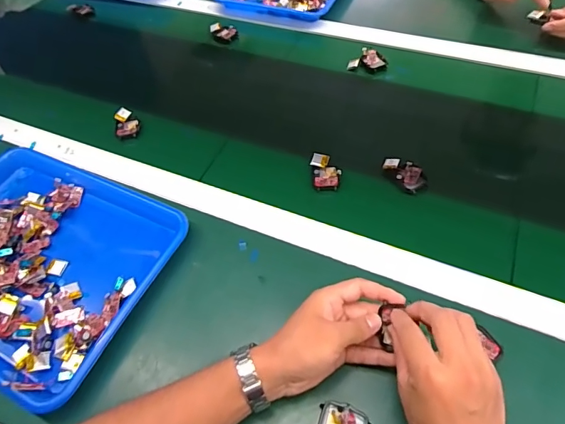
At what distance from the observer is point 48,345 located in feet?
1.54

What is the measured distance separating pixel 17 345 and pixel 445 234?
50.5cm

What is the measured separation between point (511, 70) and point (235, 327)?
570mm

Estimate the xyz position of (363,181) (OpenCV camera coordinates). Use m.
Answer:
(0.107, -0.043, 0.563)

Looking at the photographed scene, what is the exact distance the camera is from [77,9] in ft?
2.81

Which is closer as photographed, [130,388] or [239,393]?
[239,393]

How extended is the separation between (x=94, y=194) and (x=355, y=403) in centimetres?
41.8

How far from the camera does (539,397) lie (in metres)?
0.42

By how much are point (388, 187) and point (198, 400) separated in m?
0.34

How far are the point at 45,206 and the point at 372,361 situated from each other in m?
0.45

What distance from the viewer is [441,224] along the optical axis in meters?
0.53

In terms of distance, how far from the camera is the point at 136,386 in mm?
448

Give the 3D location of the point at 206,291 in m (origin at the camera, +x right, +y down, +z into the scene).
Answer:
(-0.087, 0.090, 0.499)

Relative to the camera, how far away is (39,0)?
1.11 metres

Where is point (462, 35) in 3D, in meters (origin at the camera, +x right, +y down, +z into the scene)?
(0.346, -0.341, 0.794)

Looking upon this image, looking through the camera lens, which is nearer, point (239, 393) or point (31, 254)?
point (239, 393)

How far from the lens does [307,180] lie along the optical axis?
1.886ft

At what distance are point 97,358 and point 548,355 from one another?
450 millimetres

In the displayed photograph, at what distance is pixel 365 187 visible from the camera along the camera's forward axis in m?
0.56

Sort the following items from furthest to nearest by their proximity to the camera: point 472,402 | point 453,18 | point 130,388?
point 453,18 → point 130,388 → point 472,402

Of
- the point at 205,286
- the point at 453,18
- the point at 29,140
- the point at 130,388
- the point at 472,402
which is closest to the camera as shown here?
the point at 472,402

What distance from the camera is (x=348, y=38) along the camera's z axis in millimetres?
753

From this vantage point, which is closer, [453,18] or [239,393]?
[239,393]
